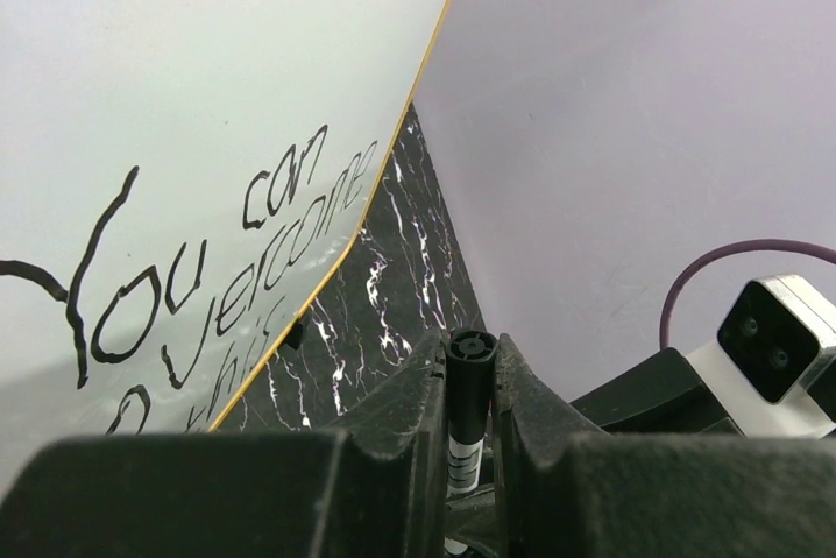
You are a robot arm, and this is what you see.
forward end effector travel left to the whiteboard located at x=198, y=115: 2.5 cm
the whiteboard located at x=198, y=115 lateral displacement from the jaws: left by 6.5 cm
